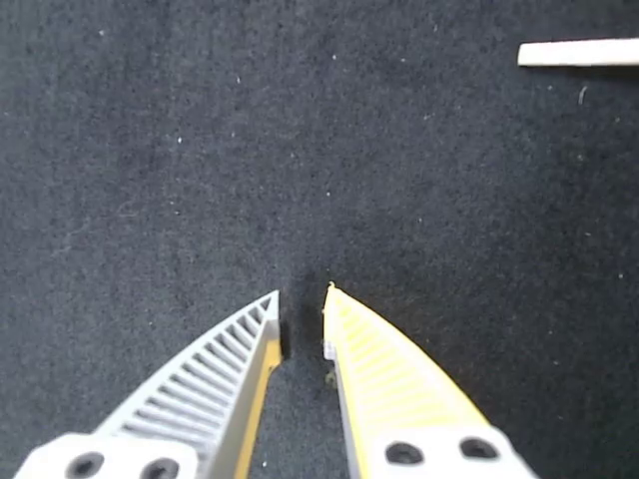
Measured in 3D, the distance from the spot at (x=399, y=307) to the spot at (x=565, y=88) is 69 millimetres.
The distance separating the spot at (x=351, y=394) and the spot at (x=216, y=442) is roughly 27 millimetres.
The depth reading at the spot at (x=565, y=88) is 112 millimetres.
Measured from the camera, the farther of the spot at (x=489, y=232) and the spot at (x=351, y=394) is the spot at (x=489, y=232).
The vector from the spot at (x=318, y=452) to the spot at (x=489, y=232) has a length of 77 millimetres.
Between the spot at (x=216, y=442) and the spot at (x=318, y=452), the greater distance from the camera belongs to the spot at (x=318, y=452).
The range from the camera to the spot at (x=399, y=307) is 122 millimetres.
